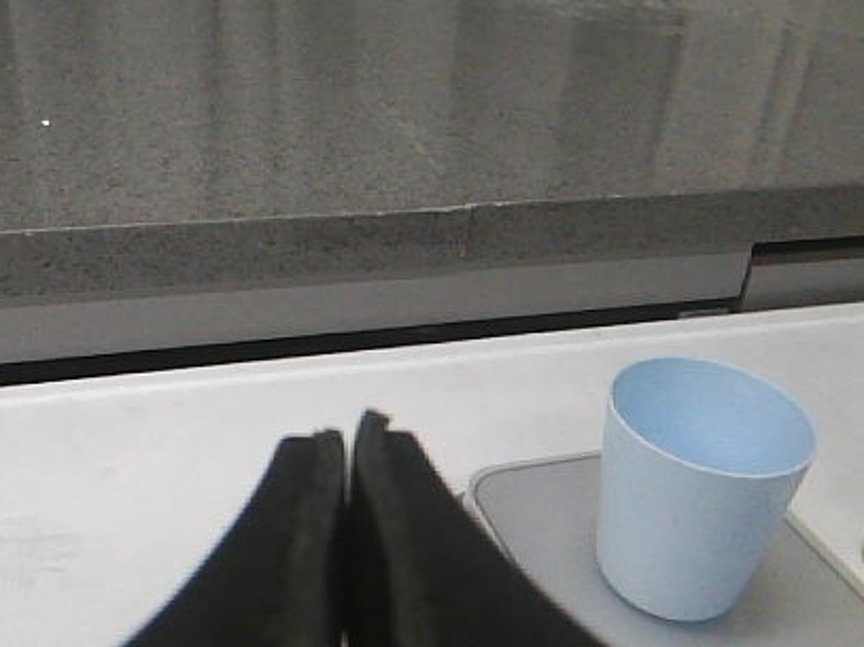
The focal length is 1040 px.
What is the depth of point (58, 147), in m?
0.623
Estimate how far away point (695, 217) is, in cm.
64.7
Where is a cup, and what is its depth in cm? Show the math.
Position in the image: (710, 446)
Endpoints: (626, 599), (737, 367)
Apparent size = √((737 - 626)² + (599 - 367)²) = 257 px
Real size ≈ 10.0 cm
Distance = focal length × real size / apparent size = 1040 × 10.0 / 257 = 40.5 cm
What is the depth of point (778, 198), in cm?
65.9
